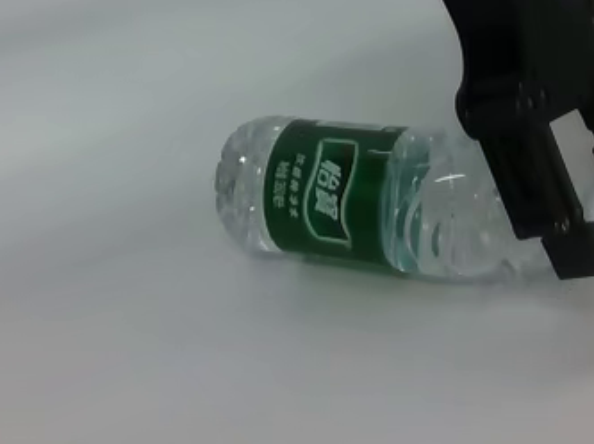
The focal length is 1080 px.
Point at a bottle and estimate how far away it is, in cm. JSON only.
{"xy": [402, 200], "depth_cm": 42.3}
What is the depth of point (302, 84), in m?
0.619
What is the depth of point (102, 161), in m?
0.595
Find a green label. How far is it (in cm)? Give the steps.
Pixel: (327, 173)
Edges: (321, 254), (337, 124)
Size in the image = sqrt((337 - 321)**2 + (254 - 124)**2) = 131 px
Actual size ~ 5.4 cm
Depth = focal length * actual size / size in the image = 1080 * 5.4 / 131 = 44.5 cm
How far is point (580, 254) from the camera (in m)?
0.374
